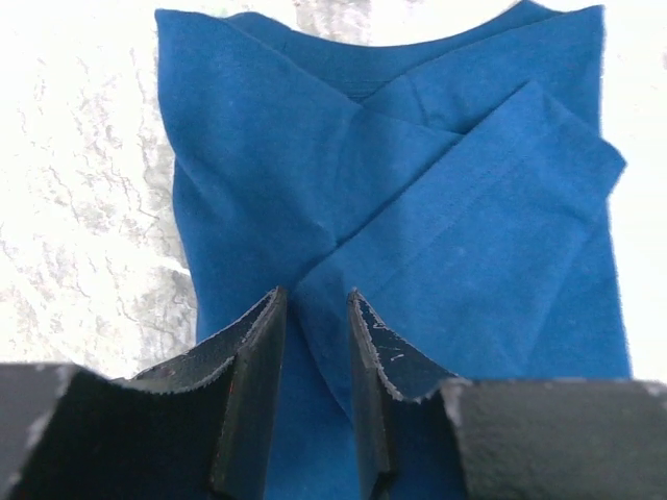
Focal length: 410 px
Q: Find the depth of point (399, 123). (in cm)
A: 18.4 centimetres
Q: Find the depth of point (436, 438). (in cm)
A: 3.5 centimetres
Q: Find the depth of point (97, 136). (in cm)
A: 17.7 centimetres
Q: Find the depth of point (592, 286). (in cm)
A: 19.1 centimetres
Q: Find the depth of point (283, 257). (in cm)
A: 16.4 centimetres
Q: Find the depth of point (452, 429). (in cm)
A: 3.1 centimetres
